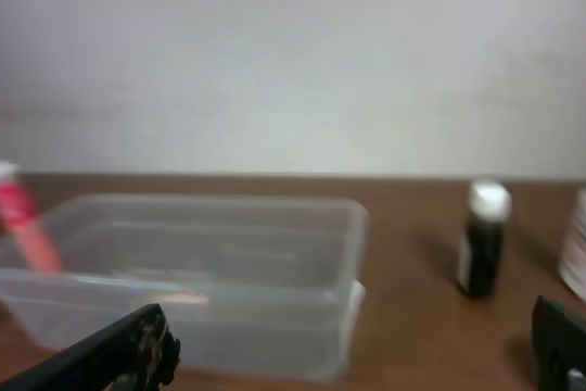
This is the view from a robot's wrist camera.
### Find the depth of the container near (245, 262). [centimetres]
About 38.3 centimetres from the camera.

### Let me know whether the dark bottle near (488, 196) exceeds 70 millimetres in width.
No.

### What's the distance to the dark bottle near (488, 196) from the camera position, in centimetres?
30.7 centimetres from the camera.

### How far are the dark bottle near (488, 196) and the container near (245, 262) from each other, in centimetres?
About 25.4 centimetres, straight-line.

